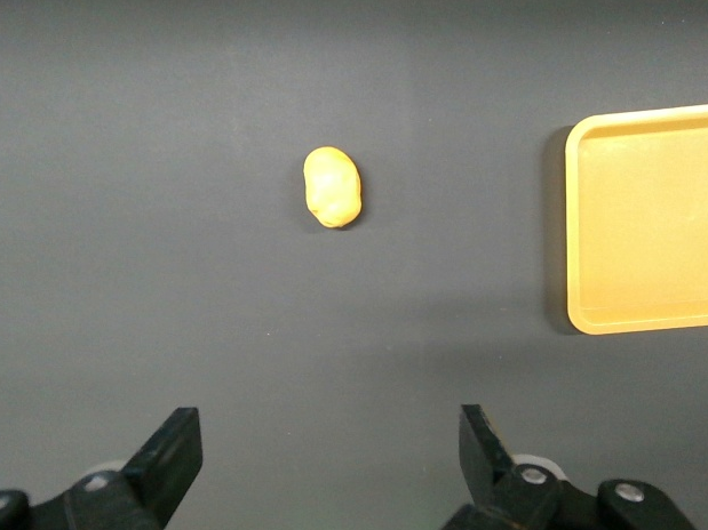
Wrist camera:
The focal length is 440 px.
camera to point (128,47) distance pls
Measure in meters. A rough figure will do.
I'd estimate 0.53 m.
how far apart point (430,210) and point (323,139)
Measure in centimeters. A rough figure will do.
~16 cm
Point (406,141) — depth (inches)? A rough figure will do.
Close to 21 in.
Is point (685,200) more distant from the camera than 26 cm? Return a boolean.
true
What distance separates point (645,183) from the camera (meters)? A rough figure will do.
The depth is 0.54 m.
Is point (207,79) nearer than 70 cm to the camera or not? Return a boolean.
true
